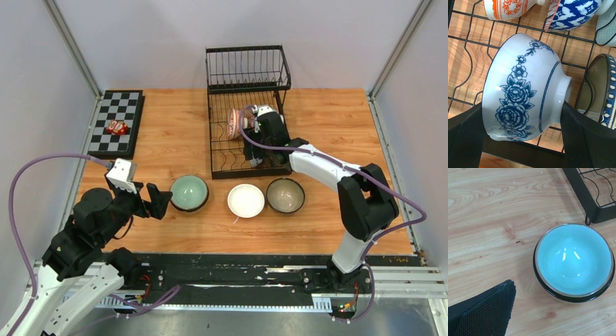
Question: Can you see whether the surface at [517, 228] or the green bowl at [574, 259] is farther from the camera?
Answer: surface at [517, 228]

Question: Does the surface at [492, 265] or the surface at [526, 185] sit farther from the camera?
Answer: surface at [526, 185]

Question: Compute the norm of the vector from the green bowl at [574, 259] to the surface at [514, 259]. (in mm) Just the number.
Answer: 110

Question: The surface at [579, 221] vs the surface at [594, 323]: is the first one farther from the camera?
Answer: yep

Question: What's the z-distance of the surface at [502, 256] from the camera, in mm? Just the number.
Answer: 413

